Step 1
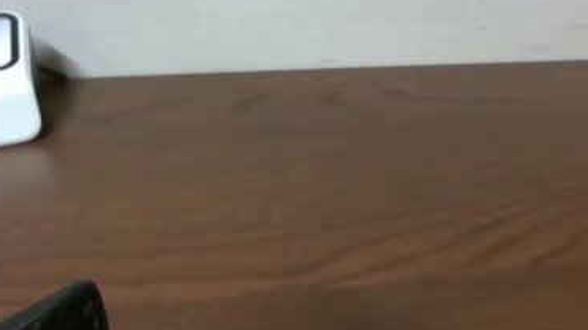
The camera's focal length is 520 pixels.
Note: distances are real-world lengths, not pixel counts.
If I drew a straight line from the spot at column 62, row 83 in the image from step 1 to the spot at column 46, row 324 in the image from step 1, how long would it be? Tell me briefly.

Around 55.9 cm.

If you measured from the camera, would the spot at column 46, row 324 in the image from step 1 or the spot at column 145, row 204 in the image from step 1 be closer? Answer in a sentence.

The spot at column 46, row 324 in the image from step 1 is in front.

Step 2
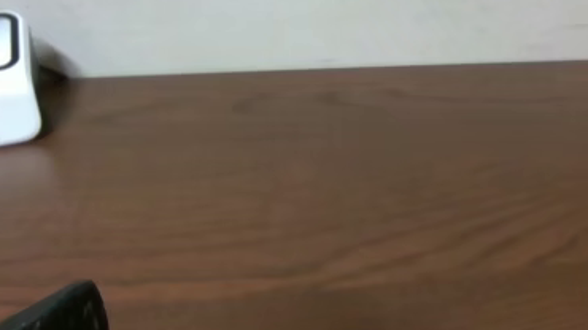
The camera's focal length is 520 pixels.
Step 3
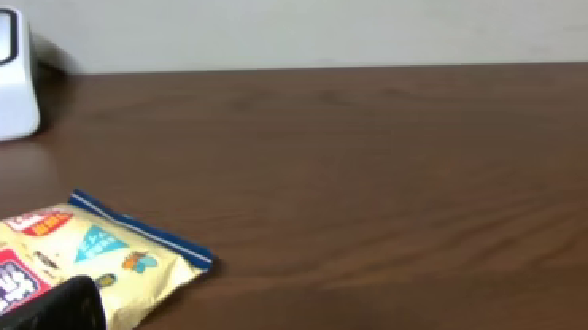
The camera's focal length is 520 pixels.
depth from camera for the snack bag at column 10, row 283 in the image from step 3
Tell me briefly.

Depth: 28.2 cm.

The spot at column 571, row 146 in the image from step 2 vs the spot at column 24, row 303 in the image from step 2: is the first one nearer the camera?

Nope.

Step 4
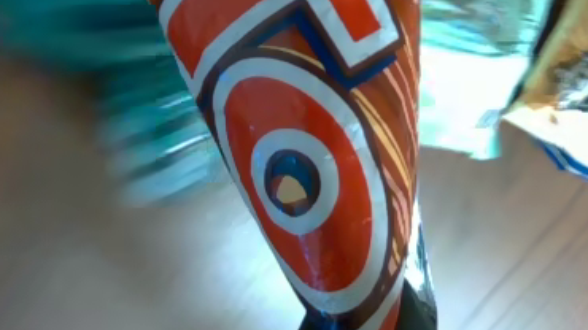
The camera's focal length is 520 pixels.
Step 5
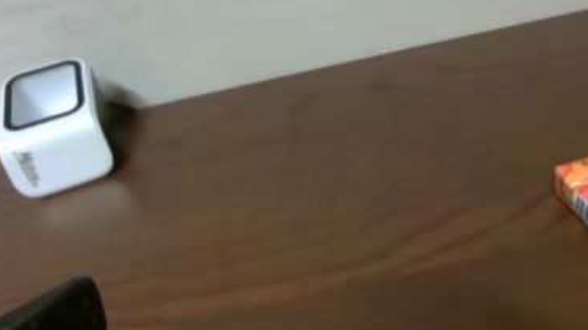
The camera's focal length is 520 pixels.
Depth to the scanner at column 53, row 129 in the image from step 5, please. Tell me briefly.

Depth: 46.8 cm.

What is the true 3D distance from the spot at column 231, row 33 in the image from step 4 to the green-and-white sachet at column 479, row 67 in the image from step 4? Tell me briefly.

Roughly 14.3 cm.

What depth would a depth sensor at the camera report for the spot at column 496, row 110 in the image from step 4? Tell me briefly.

About 20.0 cm.

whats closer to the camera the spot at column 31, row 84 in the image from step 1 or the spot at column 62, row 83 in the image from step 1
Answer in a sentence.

It's the spot at column 31, row 84 in the image from step 1.

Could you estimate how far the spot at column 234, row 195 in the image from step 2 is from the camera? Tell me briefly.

Roughly 40.7 cm from the viewpoint.

